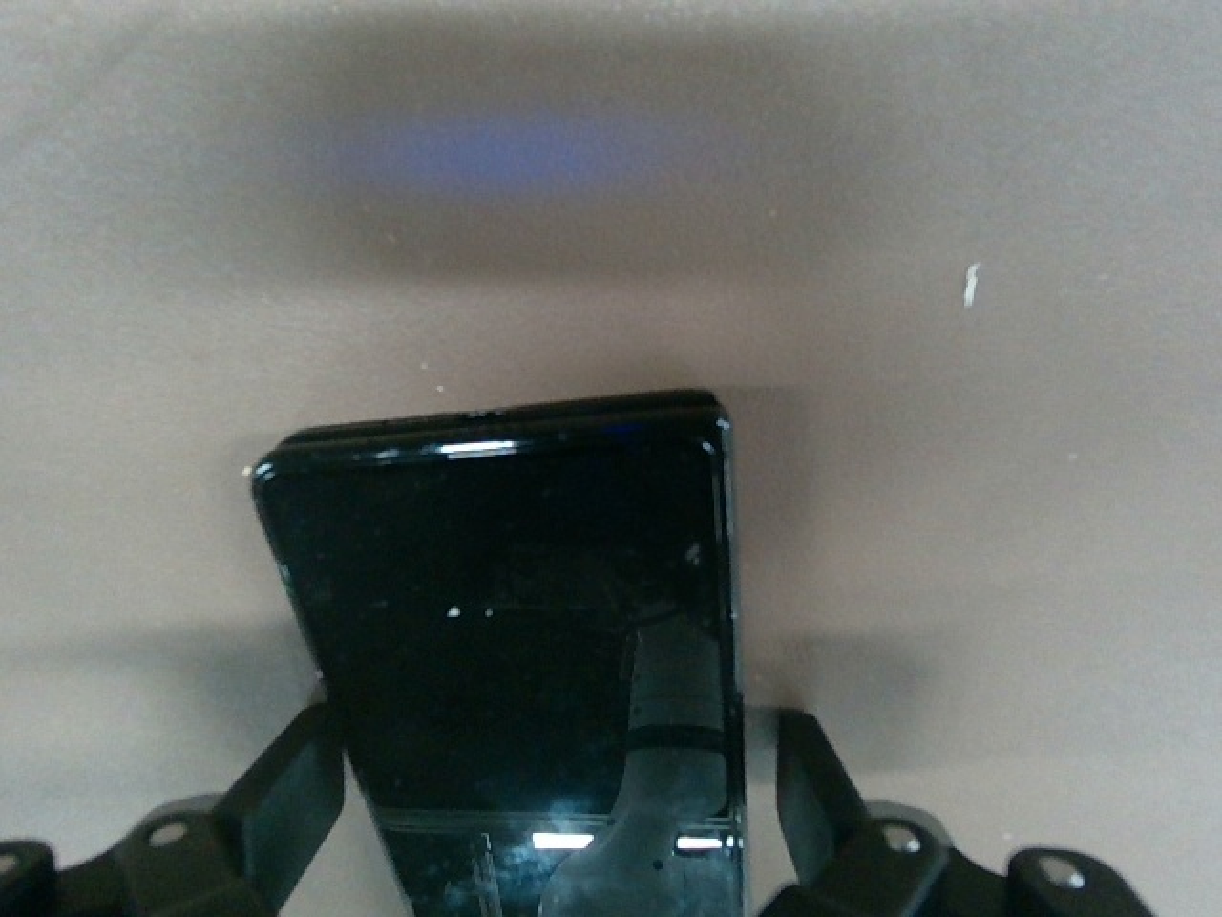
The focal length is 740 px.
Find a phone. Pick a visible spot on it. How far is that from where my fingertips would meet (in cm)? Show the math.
Where the fingertips would meet: pixel (567, 730), depth ≈ 16.4 cm
Phone: pixel (510, 583), depth ≈ 11.6 cm
Ahead = object depth - fingertip depth = 11.6 - 16.4 = -4.8 cm
Right of the fingertips ≈ -0.6 cm
Down from the fingertips ≈ -4.1 cm
Straight-line distance = √(ahead² + right² + down²) = √((-4.8)² + (-0.6)² + (-4.1)²) = 6.3 cm
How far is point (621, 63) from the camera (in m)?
0.090
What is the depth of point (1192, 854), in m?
0.161
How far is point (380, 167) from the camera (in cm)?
9.6
